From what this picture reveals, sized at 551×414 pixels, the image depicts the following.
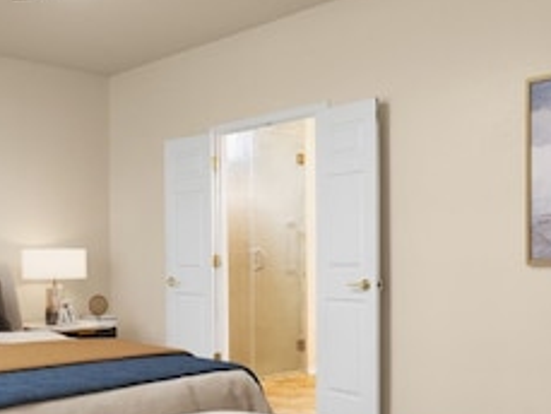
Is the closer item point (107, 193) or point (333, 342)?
point (333, 342)

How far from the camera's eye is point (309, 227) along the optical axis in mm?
7114

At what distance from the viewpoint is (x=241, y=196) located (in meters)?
6.38

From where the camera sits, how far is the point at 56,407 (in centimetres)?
240

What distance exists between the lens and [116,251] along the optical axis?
6.05 metres

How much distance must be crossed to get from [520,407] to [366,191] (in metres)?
1.41

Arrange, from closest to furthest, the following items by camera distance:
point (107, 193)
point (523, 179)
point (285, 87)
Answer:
point (523, 179)
point (285, 87)
point (107, 193)

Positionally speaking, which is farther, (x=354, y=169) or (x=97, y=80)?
(x=97, y=80)

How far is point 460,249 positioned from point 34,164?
3125 mm

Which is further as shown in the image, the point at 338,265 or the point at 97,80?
the point at 97,80

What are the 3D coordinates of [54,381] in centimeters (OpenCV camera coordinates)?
(-82, 65, 259)

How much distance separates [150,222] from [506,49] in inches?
113

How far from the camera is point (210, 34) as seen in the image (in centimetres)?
531

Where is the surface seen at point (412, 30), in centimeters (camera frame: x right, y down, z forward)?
(71, -98, 449)

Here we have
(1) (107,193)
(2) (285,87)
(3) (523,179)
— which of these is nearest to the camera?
(3) (523,179)

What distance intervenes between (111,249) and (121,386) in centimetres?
351

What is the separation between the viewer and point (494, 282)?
417 centimetres

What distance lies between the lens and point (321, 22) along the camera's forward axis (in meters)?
4.88

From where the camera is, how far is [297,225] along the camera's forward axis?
700 cm

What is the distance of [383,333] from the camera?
14.8ft

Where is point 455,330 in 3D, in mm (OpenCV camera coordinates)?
(935, 688, 4282)

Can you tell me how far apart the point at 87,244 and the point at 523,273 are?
329 centimetres

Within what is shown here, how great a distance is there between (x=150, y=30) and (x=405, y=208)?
6.83 ft
